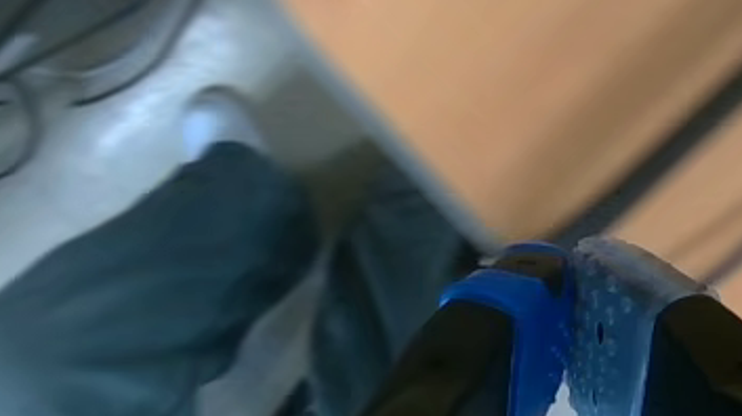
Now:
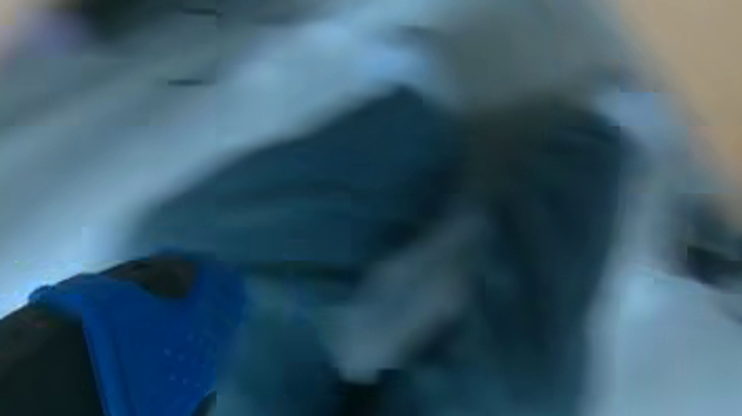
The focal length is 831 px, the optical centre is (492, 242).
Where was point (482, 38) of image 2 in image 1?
[289, 88]
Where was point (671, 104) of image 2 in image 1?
[389, 133]
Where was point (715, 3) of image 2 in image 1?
[406, 30]
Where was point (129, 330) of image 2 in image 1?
on the gripper
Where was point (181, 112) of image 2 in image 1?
out of view
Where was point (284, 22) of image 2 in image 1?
[81, 101]
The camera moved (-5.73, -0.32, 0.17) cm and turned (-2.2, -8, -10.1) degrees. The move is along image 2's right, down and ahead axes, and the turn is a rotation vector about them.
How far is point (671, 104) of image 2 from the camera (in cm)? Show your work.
In image 1: (389, 133)
Lens distortion: small
Corrected for the turn = (389, 133) rotated by (2.2, 8, 10.1) degrees = (528, 95)
Parallax in x = 528 - 671 = -143 px
Pixels from centre = 528 - 492 = 36 px
Depth = (focal length * move right - pixels from centre * move ahead) / parallax = (831 * (-5.73) - 36 * 0.17) / (-143) = (-4761.63 - 6.12) / (-143) = -4767.75 / (-143) = 33.3 cm
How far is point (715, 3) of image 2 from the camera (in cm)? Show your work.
In image 1: (406, 30)
Lens distortion: small
Corrected for the turn = (406, 30) rotated by (2.2, 8, 10.1) degrees = (563, -6)
Parallax in x = 563 - 715 = -152 px
Pixels from centre = 563 - 492 = 71 px
Depth = (focal length * move right - pixels from centre * move ahead) / parallax = (831 * (-5.73) - 71 * 0.17) / (-152) = (-4761.63 - 12.07) / (-152) = -4773.7 / (-152) = 31.4 cm
